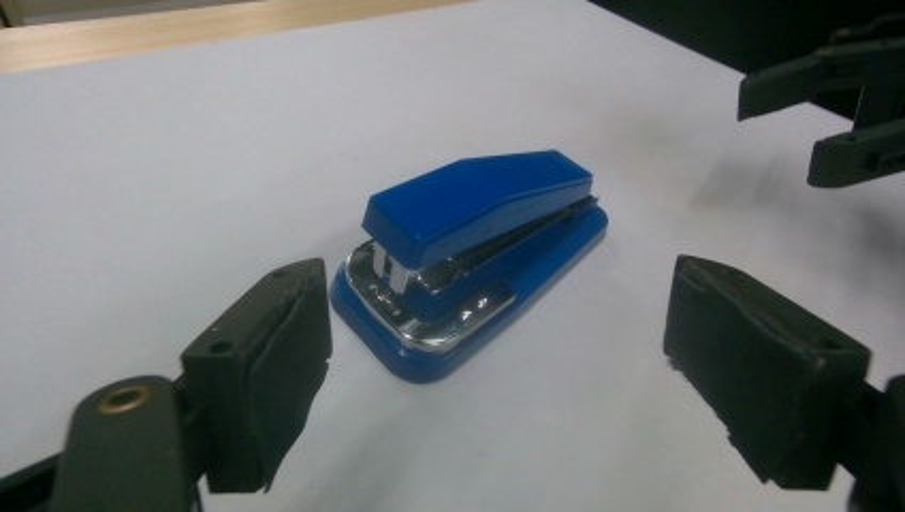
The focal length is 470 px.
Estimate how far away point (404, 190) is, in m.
0.139
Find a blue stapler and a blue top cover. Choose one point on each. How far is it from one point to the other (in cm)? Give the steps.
Blue stapler: pixel (481, 229), depth ~ 15.2 cm
Blue top cover: pixel (472, 199), depth ~ 14.6 cm
Offset in the image plane ~ 1.0 cm
Depth offset = 15.2 - 14.6 = 0.6 cm
Distance = sqrt(offset in the image plane**2 + depth offset**2) = sqrt(1.0**2 + 0.6**2) = 1.2 cm
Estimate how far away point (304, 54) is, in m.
0.305
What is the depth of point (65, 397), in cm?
13.6
